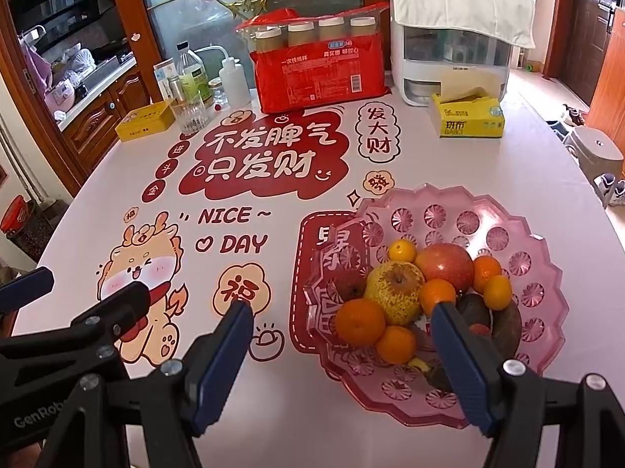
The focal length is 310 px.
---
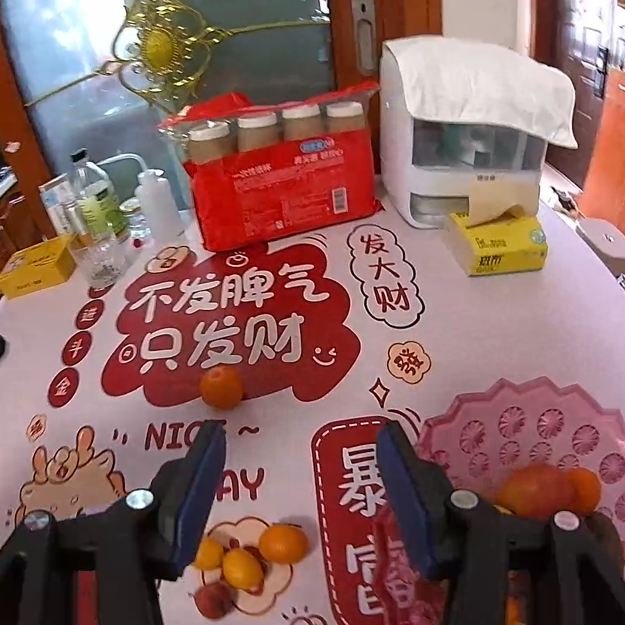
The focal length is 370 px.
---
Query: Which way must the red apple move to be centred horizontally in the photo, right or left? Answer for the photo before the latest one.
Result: left
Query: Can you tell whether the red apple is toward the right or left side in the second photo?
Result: right
